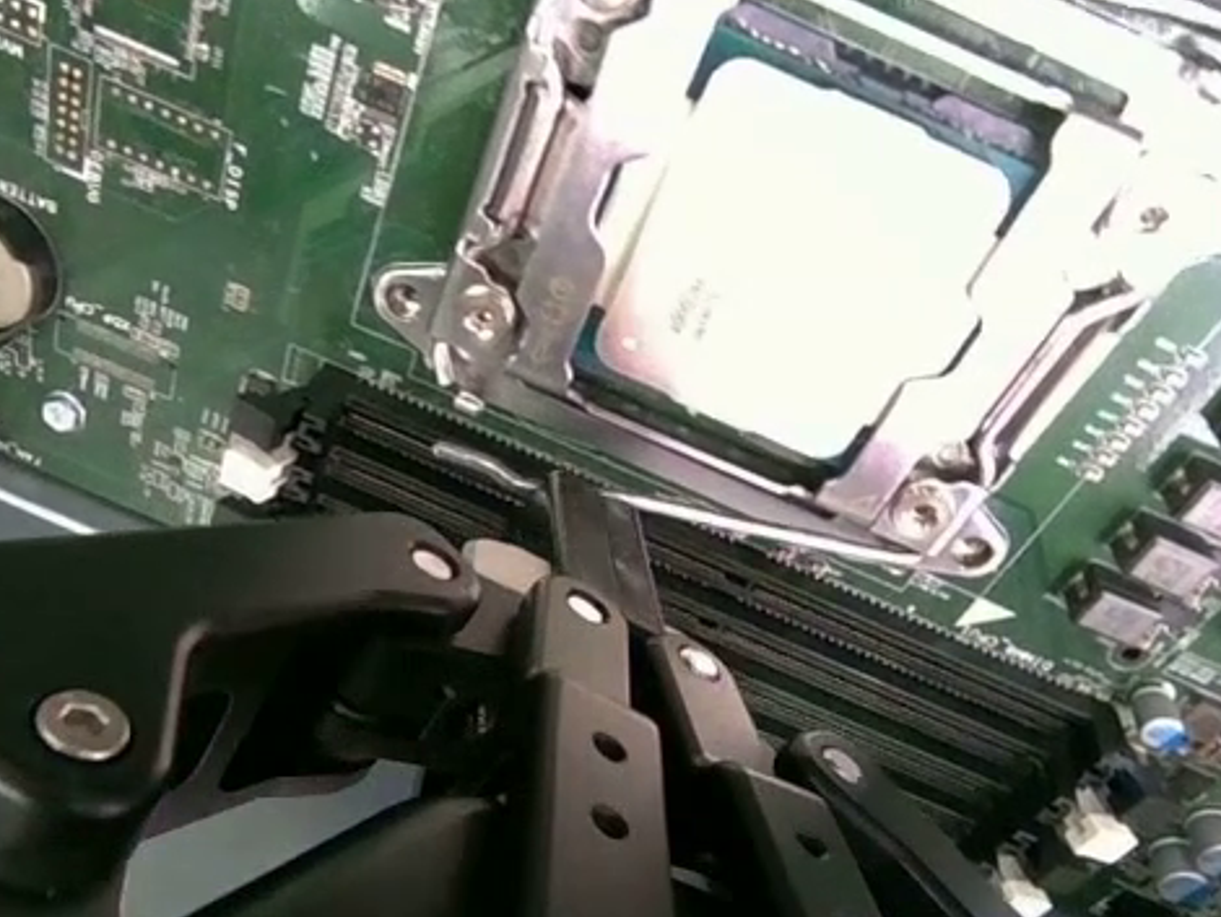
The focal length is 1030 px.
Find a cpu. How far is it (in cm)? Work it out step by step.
Position in the image: (817, 248)
Edges: (741, 427), (879, 111)
Size in pixels = sqrt((879 - 741)^2 + (427 - 111)^2) = 345 px
Actual size ≈ 4.3 cm
Depth = focal length * actual size / size in pixels = 1030 * 4.3 / 345 = 12.8 cm
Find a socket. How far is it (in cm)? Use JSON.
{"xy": [510, 211], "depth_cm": 13.7}
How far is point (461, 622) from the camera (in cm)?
11.5
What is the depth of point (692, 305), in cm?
13.7
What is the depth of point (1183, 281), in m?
0.129
